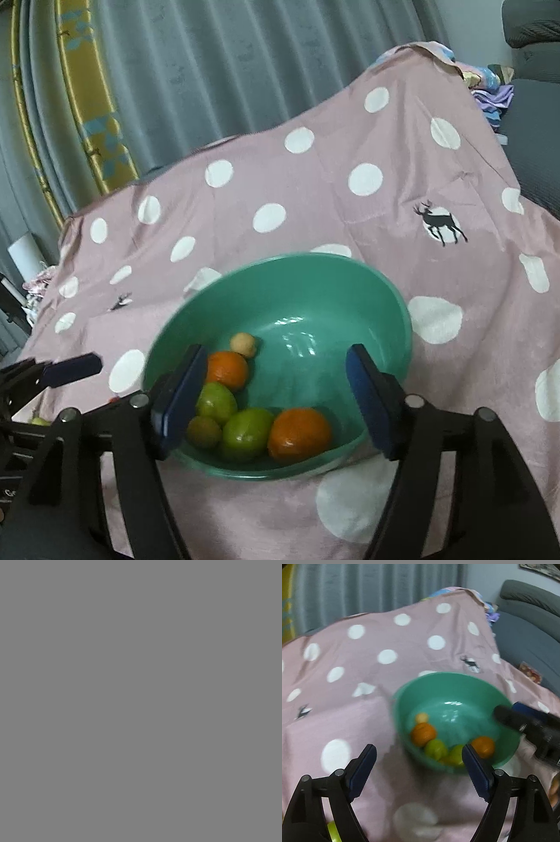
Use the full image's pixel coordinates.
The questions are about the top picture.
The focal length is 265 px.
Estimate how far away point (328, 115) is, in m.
0.497
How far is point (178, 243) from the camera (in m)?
0.563
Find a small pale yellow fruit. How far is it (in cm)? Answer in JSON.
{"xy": [242, 343], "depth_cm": 25.9}
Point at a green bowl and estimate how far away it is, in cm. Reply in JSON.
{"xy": [390, 310], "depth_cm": 18.0}
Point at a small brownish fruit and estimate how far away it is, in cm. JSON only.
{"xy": [203, 432], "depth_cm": 16.4}
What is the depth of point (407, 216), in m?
0.386
